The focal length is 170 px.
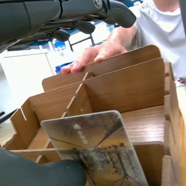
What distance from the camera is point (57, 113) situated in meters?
0.251

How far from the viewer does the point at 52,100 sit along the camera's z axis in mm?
247

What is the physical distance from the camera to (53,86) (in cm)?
26.4

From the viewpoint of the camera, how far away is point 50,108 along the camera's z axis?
0.828ft

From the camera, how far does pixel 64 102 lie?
0.242m

